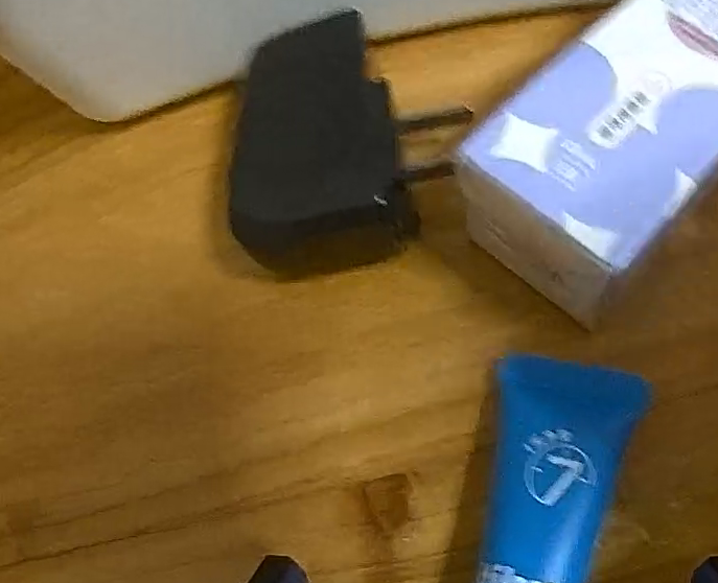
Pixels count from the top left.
Measured from the camera, the spot at pixel <572, 352> is 14 cm away.
The spot at pixel <572, 574> has a depth from the camera of 11 cm.
The spot at pixel <538, 419> is at a depth of 12 cm.
The vector from the spot at pixel <650, 304> to the spot at pixel <572, 574> has a length of 7 cm.
